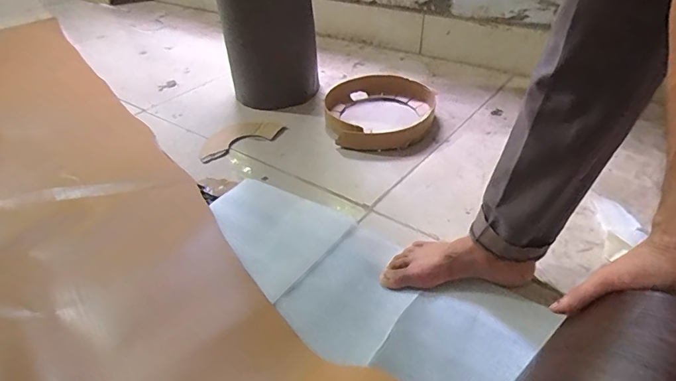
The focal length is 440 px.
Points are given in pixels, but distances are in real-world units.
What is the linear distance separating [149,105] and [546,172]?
3.814ft

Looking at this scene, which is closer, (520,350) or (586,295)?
(586,295)

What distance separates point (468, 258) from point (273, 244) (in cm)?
33.6

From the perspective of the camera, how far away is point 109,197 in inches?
36.38

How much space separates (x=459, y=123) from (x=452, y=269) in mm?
592

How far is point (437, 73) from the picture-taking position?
145.0cm

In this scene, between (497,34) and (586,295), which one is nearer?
(586,295)

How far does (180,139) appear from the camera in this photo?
115.9 cm

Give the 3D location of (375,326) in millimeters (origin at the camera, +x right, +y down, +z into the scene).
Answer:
(55, 200, 652)

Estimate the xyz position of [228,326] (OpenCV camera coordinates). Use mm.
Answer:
(-164, 203, 664)

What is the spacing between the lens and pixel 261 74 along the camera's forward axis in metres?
1.35

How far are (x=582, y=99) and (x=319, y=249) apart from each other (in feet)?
1.53

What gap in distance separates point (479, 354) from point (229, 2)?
1048mm

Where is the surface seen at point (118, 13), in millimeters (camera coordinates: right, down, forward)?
(-1115, -896, 2245)

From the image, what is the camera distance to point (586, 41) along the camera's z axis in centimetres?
47.0

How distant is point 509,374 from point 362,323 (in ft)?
0.68

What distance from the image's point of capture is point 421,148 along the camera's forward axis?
106.9cm

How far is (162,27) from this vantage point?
6.599ft

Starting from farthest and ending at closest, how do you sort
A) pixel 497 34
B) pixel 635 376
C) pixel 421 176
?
1. pixel 497 34
2. pixel 421 176
3. pixel 635 376

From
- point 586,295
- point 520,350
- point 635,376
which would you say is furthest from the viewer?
point 520,350

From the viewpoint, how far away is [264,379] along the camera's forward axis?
0.59 m

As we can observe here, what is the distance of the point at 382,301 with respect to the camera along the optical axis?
69.6 cm

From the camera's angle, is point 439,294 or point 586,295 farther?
point 439,294
